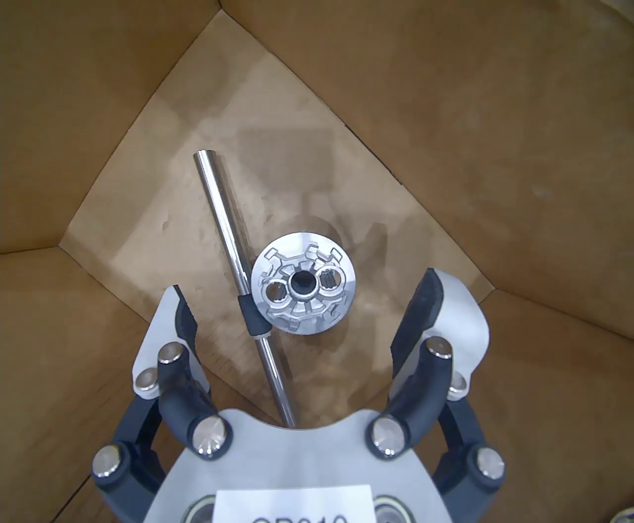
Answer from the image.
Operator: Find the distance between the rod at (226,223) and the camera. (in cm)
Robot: Its depth is about 17.1 cm.
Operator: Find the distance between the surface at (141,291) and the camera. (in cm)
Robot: Its depth is about 19.7 cm.
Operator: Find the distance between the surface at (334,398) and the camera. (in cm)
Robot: Its depth is about 21.4 cm.
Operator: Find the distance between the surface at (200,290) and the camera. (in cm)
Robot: Its depth is about 19.8 cm.
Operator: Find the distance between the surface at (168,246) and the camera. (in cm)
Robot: Its depth is about 19.2 cm.
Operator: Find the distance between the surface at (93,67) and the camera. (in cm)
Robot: Its depth is about 12.4 cm.
